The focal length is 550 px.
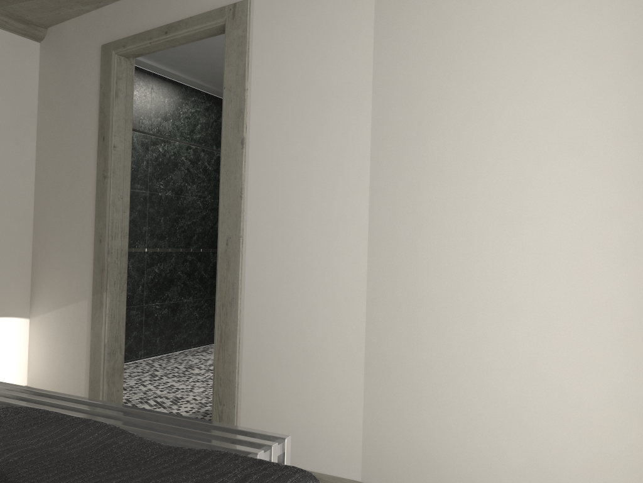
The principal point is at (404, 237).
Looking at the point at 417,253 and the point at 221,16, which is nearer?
the point at 417,253

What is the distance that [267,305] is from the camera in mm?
2947

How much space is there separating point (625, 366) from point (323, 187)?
165 cm

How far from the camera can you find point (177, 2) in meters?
3.40

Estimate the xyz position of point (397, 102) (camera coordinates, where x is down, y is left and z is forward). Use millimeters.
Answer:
(-650, 28, 2653)

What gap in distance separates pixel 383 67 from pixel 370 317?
1.23 metres

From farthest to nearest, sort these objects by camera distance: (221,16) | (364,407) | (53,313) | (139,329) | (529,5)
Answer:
1. (139,329)
2. (53,313)
3. (221,16)
4. (364,407)
5. (529,5)

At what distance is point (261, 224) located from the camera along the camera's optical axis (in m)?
2.97

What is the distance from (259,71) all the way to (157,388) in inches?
107

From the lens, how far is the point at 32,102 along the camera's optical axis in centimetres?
429

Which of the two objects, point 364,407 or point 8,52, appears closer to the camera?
point 364,407

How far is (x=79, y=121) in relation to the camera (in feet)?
13.1

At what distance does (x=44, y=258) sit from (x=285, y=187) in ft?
8.24

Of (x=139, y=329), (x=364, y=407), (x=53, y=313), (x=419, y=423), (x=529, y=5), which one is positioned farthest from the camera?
(x=139, y=329)

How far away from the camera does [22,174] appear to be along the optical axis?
4.23 meters

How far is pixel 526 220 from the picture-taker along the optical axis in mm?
2292

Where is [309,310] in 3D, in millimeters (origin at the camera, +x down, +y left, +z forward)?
(378, 487, 2844)

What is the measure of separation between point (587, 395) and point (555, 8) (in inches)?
61.4

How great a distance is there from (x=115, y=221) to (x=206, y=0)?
1607 millimetres

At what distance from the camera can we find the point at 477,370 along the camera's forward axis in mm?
2390

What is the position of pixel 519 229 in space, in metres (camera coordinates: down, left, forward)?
(-0.03, -0.49, 2.31)

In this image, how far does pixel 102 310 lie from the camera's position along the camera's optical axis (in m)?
3.73

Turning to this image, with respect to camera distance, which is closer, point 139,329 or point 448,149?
point 448,149
